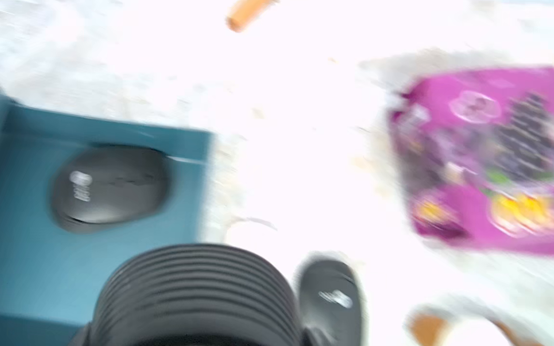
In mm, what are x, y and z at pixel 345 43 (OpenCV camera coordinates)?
(82, -154, 434)

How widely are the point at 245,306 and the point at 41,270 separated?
24.6 cm

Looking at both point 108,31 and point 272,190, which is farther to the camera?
point 108,31

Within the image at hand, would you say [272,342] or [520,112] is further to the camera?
[520,112]

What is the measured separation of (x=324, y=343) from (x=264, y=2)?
0.413 meters

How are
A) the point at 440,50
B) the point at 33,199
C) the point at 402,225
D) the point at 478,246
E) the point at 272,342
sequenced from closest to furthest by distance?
the point at 272,342 < the point at 33,199 < the point at 478,246 < the point at 402,225 < the point at 440,50

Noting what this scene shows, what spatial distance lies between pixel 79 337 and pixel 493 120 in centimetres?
37.6

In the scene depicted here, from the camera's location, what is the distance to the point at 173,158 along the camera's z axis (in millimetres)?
280

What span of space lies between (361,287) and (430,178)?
0.385 feet

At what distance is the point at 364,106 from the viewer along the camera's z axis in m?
0.410

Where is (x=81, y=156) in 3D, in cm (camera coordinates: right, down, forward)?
(-16.2, -1.3, 24.3)

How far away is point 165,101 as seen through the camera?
37.3 cm

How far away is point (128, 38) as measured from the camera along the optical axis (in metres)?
0.391

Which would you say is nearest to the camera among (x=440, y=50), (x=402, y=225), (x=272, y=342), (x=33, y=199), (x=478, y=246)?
(x=272, y=342)

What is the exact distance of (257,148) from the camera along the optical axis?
0.373m

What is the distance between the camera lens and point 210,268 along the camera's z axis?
7.7cm

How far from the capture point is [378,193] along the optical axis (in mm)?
378

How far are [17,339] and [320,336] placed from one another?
255 mm

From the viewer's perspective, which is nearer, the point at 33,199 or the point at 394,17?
the point at 33,199

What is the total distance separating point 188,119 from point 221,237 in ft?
0.442

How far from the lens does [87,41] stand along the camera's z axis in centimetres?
38.1

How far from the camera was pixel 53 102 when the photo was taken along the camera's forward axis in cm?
35.0

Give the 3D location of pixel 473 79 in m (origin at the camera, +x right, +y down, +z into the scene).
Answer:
(0.184, -0.085, 0.358)
